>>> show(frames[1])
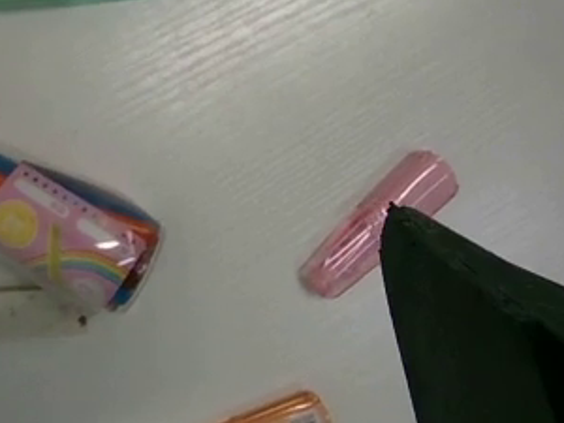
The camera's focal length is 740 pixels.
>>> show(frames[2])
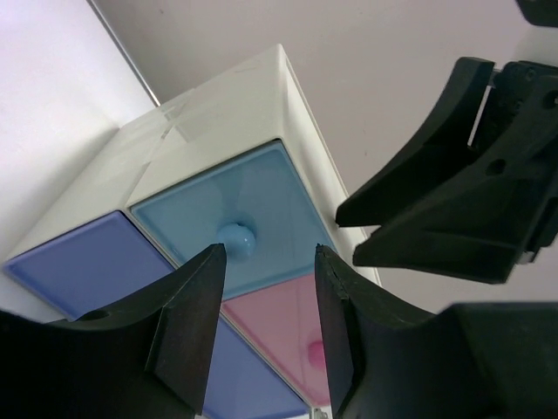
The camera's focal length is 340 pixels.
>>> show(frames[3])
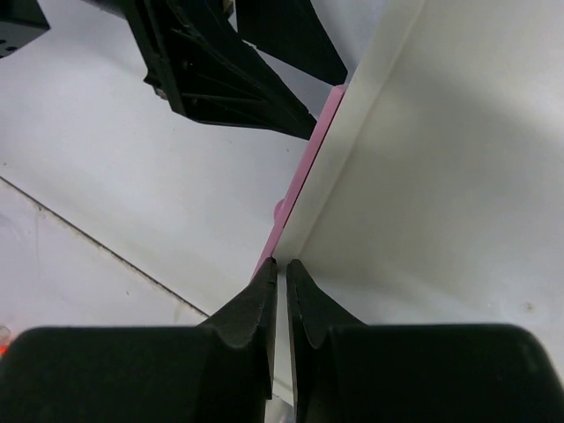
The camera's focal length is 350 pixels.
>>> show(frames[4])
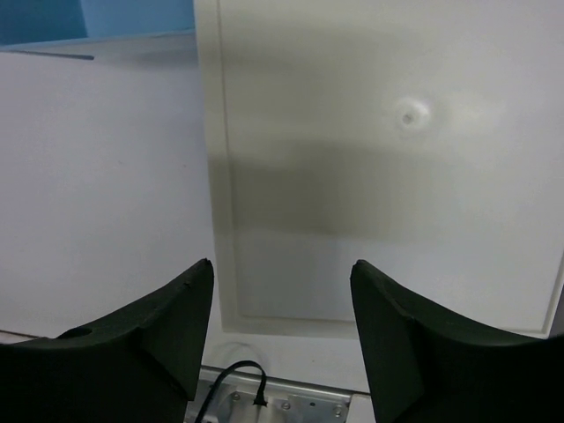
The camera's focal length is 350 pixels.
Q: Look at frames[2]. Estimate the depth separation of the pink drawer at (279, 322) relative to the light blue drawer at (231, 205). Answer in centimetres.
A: 5.2 centimetres
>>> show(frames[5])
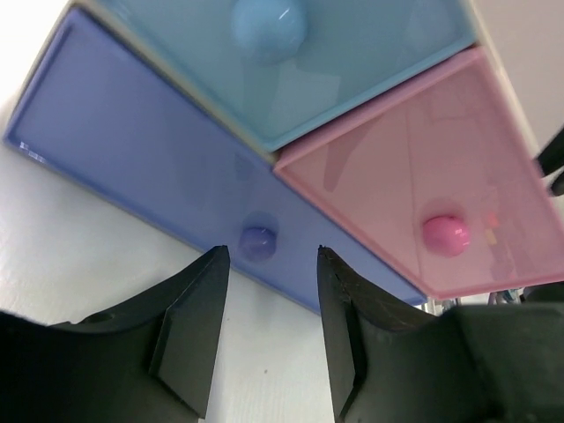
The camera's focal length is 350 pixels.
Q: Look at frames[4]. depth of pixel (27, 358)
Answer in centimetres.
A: 4.4 centimetres
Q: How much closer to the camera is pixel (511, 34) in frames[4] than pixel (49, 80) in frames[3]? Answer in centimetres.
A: 23.5 centimetres
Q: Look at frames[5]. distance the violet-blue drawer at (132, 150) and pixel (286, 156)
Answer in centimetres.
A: 5.9 centimetres
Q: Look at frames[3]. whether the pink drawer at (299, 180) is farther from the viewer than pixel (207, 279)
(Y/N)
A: N
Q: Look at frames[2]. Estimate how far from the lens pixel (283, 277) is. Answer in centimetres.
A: 17.7 centimetres
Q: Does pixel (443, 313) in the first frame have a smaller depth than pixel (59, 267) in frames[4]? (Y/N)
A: Y
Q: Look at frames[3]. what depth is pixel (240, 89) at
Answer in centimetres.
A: 18.7 centimetres
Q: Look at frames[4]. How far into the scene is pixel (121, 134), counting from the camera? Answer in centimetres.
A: 32.5 centimetres
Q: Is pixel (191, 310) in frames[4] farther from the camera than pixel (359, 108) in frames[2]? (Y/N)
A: N
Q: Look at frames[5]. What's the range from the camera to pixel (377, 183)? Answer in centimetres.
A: 13.4 centimetres
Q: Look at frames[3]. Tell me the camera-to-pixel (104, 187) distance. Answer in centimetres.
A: 40.3 centimetres
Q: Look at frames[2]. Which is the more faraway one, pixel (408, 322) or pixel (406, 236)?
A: pixel (406, 236)
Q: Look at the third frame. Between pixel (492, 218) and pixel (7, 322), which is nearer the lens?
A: pixel (492, 218)
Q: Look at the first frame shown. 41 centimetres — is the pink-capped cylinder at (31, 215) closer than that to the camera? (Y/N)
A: Y
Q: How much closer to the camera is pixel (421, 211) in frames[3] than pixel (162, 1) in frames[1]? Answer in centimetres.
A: 20.6 centimetres
